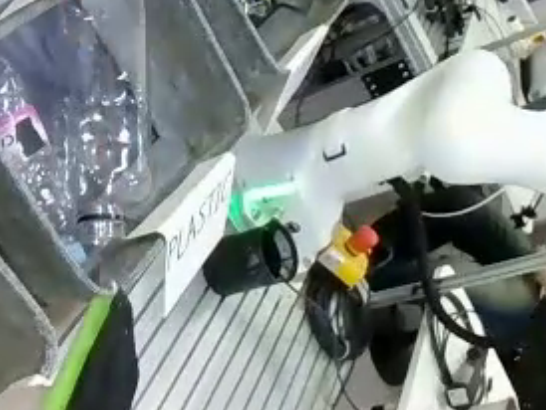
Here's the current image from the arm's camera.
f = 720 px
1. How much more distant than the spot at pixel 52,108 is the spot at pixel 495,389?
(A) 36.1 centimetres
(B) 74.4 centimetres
B
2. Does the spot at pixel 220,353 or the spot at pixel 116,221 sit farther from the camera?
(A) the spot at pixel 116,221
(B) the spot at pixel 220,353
B
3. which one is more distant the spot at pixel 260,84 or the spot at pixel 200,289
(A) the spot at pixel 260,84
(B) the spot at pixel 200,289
B
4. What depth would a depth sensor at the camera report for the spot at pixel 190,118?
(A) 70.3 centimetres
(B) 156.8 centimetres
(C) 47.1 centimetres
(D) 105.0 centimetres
A
